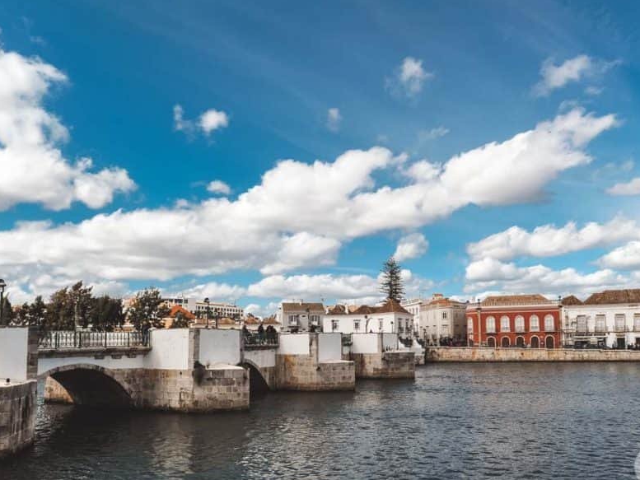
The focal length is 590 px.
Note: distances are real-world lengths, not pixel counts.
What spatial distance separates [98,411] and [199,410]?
6395mm

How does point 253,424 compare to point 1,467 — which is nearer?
point 1,467

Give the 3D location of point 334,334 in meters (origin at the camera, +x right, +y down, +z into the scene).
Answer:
(1.08, 7.28, 45.64)

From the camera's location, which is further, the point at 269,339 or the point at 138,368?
the point at 269,339

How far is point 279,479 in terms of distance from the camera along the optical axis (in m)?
20.0

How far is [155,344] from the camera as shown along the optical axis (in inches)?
1283

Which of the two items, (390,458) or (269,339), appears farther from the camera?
(269,339)

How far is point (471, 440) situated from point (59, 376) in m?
23.2

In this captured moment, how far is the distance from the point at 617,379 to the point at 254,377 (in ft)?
111

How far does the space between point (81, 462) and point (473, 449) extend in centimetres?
1522

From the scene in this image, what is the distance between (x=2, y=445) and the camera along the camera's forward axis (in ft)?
66.8

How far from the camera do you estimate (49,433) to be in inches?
1062

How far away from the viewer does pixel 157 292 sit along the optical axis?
67094 millimetres

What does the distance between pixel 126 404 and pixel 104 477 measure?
43.7ft

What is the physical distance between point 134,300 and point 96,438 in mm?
44929

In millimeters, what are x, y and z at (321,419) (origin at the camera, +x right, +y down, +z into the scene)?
(93, 9526, 31658)

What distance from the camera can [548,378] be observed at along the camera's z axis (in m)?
55.2

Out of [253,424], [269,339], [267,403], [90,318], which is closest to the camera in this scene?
[253,424]

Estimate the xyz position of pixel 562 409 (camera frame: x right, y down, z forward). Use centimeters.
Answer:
(1423, 998, 3489)

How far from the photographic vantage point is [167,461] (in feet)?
72.2

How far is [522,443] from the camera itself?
25.6 metres

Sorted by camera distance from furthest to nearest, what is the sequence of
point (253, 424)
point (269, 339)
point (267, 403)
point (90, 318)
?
point (90, 318) > point (269, 339) > point (267, 403) > point (253, 424)

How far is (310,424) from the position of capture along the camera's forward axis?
30.2m
